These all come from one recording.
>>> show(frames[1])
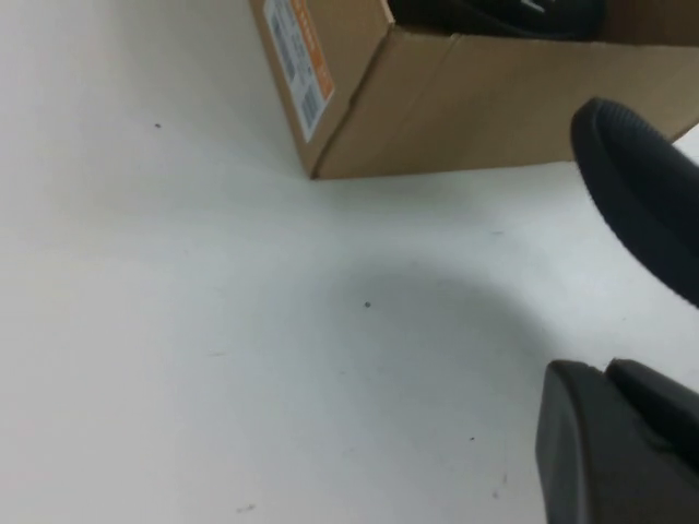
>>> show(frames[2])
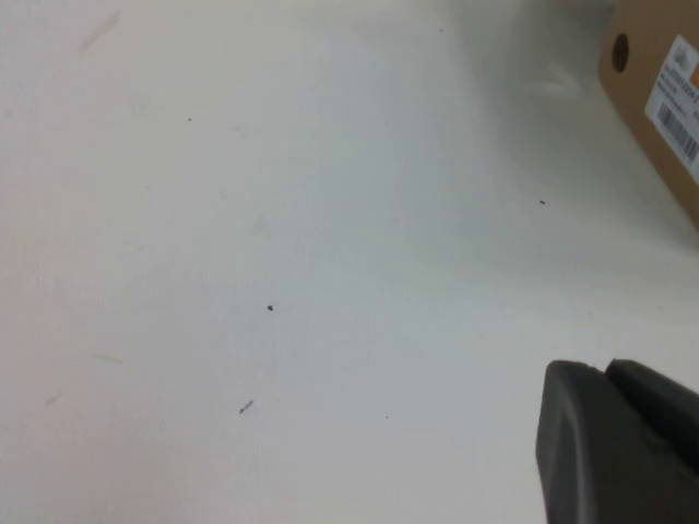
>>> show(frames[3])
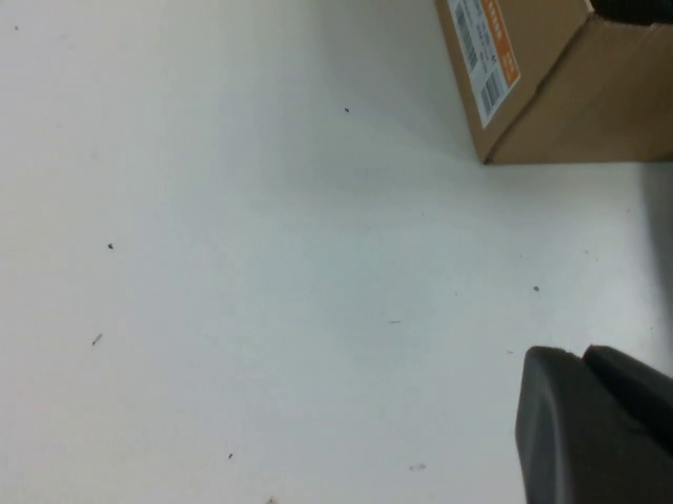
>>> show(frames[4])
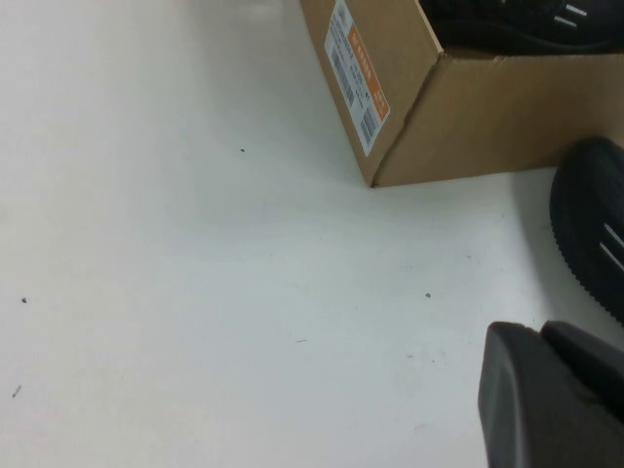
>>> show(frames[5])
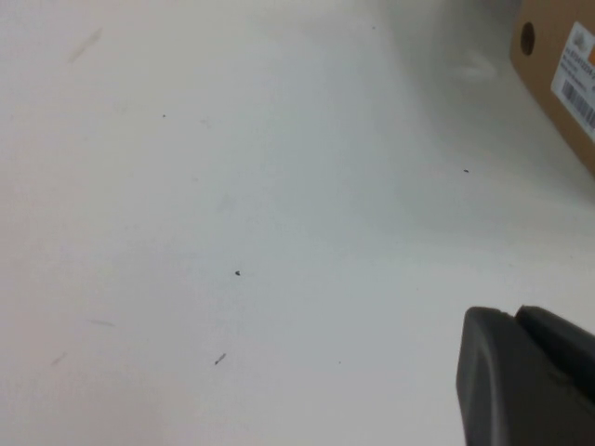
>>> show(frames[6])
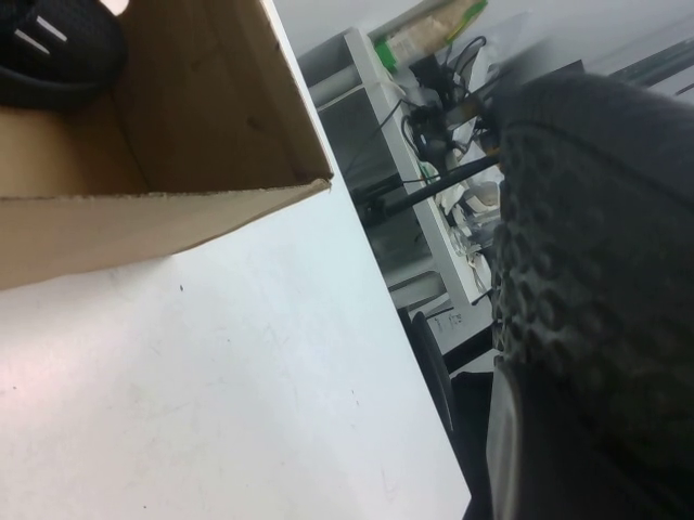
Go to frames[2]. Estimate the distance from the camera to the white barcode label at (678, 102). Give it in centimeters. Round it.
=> About 38 cm
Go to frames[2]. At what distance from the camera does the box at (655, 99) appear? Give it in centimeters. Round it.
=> About 40 cm
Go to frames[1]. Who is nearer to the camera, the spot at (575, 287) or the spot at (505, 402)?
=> The spot at (505, 402)
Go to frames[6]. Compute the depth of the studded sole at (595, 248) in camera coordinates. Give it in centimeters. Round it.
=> About 10 cm
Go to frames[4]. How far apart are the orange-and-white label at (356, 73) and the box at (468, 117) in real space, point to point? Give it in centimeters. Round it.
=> About 9 cm
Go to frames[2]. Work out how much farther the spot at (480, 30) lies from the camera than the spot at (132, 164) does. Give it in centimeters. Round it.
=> About 18 cm
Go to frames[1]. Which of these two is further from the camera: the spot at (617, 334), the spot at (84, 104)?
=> The spot at (617, 334)
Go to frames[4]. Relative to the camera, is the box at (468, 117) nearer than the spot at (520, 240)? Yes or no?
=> Yes
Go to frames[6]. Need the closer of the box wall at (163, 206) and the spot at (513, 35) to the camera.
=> The box wall at (163, 206)
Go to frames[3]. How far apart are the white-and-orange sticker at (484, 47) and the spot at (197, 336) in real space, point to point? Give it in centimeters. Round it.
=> About 25 cm
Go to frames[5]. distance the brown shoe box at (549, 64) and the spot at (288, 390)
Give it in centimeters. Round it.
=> About 32 cm
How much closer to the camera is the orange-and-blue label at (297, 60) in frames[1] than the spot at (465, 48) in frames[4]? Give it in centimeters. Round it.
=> 10 cm
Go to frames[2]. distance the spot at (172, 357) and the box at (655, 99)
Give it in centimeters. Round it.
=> About 32 cm
